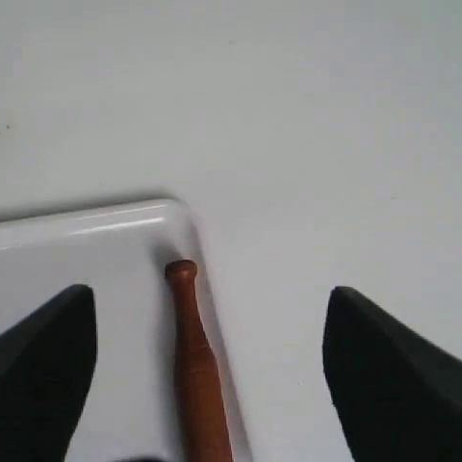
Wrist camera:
[request] Give the sideways, vertical and forward/back distances from the fingertips to the pestle at (194,366). Measure in centimetres.
[reply] 0.6 cm to the left, then 13.6 cm down, then 16.4 cm forward
[request] How big is the gap between the gripper tips and the tray at (43,250) in centimetres?
[reply] Approx. 26.1 cm
